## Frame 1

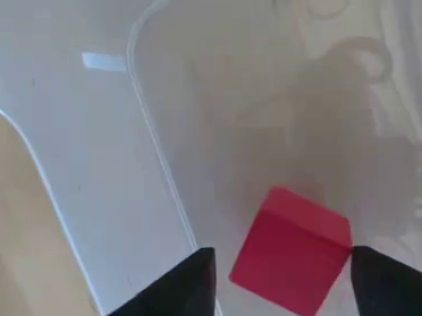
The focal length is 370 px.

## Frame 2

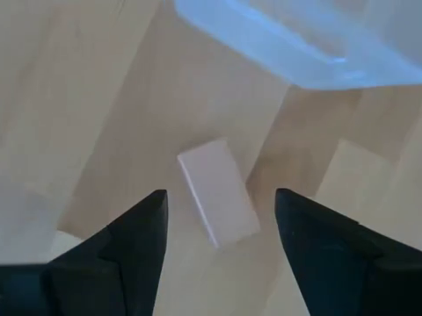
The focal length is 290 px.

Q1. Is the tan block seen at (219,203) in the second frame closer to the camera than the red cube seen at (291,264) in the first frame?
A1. Nope

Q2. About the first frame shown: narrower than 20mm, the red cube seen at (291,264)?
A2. Nope

